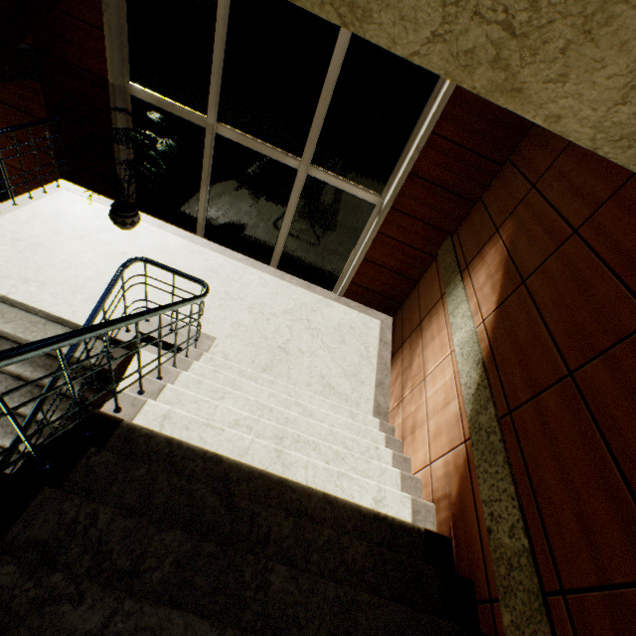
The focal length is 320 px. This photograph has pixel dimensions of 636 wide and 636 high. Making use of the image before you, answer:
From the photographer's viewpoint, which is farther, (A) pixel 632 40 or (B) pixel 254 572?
(B) pixel 254 572

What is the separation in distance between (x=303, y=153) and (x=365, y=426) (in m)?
3.64

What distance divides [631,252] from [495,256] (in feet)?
4.60

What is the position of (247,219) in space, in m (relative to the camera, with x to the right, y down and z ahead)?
(-1.15, -1.62, 5.22)

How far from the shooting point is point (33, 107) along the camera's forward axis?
15.0ft

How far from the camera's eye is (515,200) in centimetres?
330

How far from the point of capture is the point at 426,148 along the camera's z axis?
12.9 feet

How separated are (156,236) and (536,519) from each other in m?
5.58

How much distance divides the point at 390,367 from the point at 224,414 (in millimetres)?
2836

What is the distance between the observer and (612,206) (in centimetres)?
212

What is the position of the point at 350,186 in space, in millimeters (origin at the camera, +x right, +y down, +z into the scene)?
(463, -1886, 4555)

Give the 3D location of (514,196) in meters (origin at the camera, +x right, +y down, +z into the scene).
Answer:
(2.07, -1.28, 3.35)

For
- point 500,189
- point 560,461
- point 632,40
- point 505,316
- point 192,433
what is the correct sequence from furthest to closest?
point 500,189 > point 505,316 > point 192,433 > point 560,461 > point 632,40

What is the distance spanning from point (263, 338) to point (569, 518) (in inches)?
138

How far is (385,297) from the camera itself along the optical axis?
5.48 metres

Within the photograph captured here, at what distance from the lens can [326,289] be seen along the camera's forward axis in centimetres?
583

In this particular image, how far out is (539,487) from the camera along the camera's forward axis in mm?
1842

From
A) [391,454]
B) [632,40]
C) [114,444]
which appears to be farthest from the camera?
[391,454]

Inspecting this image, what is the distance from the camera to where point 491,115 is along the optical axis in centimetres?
360

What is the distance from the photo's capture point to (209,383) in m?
3.09

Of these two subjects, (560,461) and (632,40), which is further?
(560,461)

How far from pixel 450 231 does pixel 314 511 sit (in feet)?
13.0
